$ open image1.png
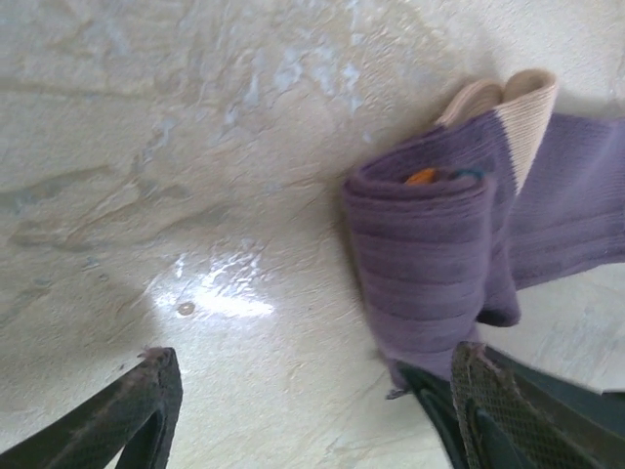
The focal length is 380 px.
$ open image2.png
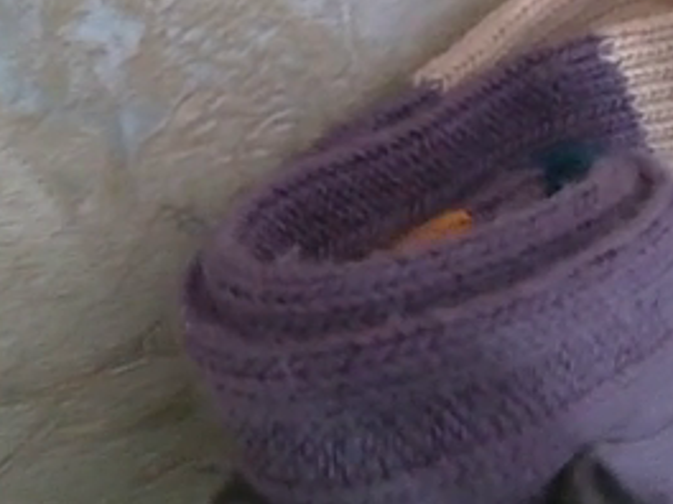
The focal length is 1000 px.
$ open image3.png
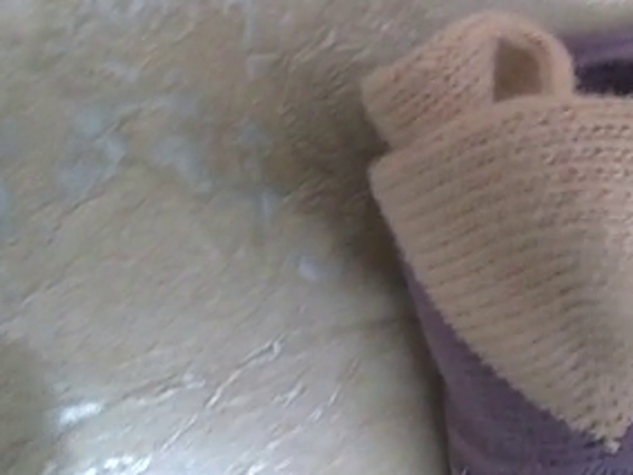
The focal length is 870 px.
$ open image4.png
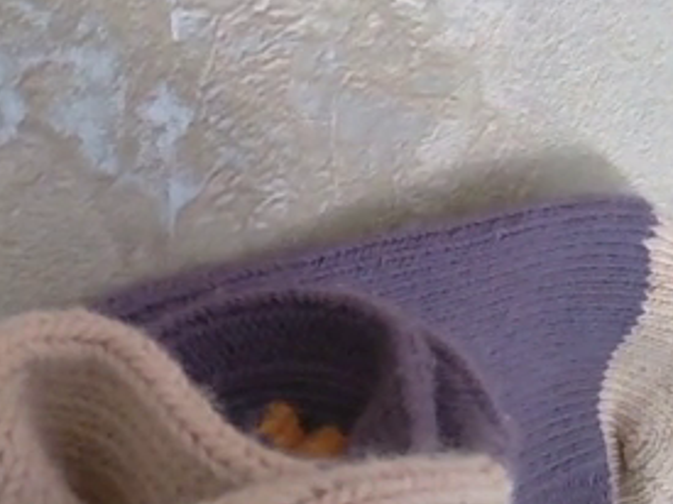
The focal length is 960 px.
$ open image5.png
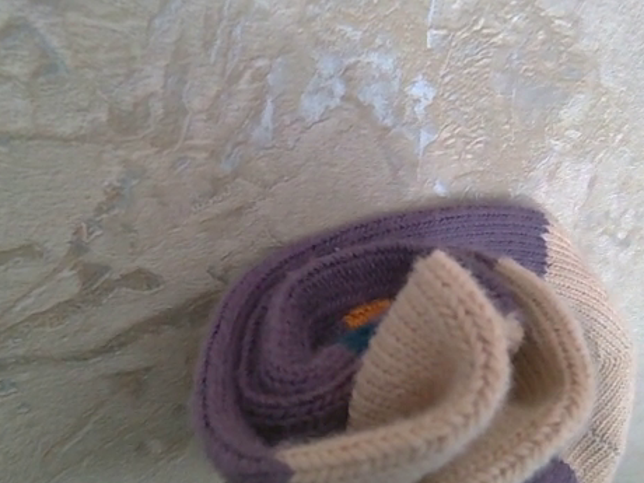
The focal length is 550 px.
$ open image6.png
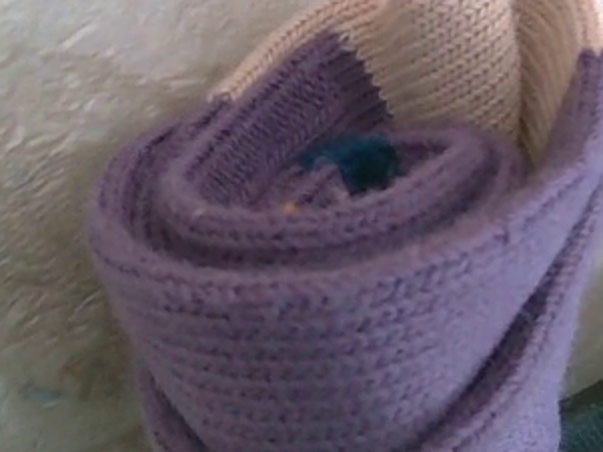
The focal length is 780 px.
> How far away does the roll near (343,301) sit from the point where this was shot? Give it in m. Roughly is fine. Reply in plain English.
I'd say 0.06 m.
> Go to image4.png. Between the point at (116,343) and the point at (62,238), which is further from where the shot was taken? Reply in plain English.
It would be the point at (62,238).
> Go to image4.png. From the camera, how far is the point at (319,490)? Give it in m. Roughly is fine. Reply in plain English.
Maybe 0.07 m.
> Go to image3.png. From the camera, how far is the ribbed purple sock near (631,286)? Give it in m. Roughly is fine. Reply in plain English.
Around 0.10 m.
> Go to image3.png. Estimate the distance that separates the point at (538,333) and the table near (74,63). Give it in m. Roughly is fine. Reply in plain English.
Estimated: 0.06 m.
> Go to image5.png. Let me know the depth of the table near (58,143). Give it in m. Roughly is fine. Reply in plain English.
Maybe 0.08 m.
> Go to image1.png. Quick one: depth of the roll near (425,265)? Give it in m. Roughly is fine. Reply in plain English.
It's roughly 0.10 m from the lens.
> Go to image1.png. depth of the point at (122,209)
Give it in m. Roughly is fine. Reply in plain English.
That's 0.09 m.
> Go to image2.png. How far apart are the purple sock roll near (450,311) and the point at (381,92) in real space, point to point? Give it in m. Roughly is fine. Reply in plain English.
It's about 0.03 m.
